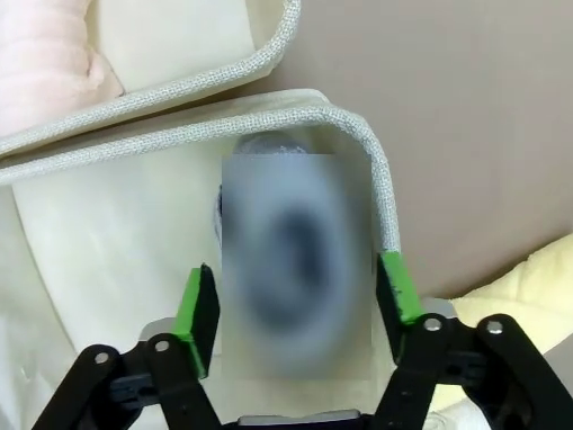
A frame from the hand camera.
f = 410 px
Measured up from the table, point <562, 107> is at 0 centimetres.
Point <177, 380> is 22 centimetres above the table.
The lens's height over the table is 29 centimetres.
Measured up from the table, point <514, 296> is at 5 centimetres.
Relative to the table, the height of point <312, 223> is 15 centimetres.
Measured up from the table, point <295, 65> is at 0 centimetres.
